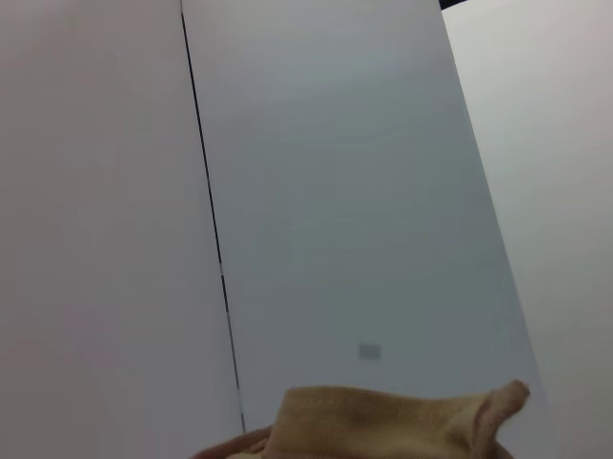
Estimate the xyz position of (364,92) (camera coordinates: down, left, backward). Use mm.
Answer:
(-183, -84, -762)

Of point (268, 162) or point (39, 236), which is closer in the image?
point (39, 236)

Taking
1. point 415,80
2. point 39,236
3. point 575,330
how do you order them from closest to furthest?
point 39,236 < point 415,80 < point 575,330

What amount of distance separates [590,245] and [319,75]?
59.7 cm

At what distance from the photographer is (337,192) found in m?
0.760

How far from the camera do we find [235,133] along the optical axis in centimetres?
84.2

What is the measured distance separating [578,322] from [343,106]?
0.601 meters

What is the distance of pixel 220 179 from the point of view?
841 millimetres

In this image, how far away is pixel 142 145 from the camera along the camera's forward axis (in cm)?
73.6

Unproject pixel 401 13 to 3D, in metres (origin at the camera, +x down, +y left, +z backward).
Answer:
(-0.281, -0.130, -0.754)

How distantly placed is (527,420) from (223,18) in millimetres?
679

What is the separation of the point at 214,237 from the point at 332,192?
185 mm

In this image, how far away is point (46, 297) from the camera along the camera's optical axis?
54.4cm

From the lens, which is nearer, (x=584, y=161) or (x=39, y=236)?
(x=39, y=236)

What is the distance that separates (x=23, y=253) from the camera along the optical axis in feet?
1.765

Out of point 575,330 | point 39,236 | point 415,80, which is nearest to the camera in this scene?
point 39,236

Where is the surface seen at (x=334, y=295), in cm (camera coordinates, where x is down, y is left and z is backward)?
(8.2, -4.4, -74.2)

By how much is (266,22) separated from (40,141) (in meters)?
0.391

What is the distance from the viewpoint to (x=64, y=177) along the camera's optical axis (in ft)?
1.991

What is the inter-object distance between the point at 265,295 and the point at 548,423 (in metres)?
0.368

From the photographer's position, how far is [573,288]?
1046 millimetres

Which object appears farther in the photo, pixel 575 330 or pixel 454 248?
pixel 575 330

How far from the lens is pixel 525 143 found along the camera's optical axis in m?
1.115
